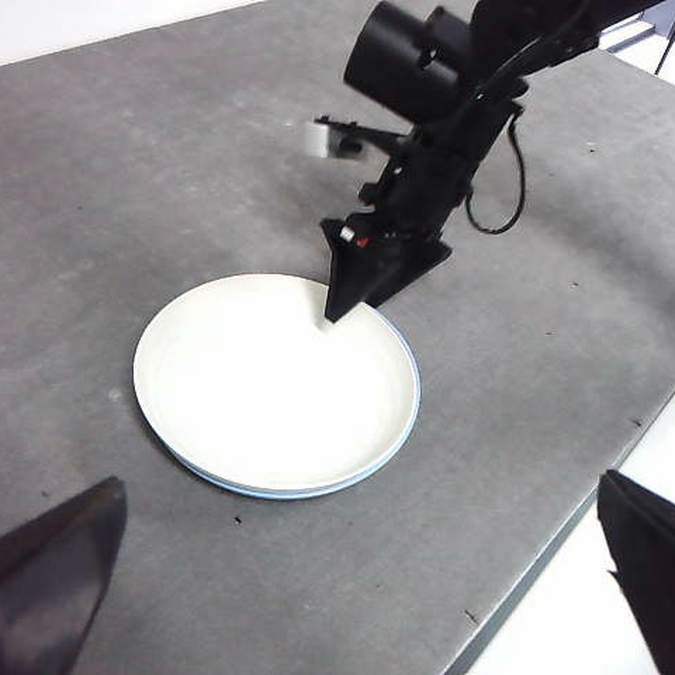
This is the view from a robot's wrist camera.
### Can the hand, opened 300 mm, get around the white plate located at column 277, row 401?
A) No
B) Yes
B) Yes

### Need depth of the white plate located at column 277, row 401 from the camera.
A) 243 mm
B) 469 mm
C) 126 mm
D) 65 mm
B) 469 mm

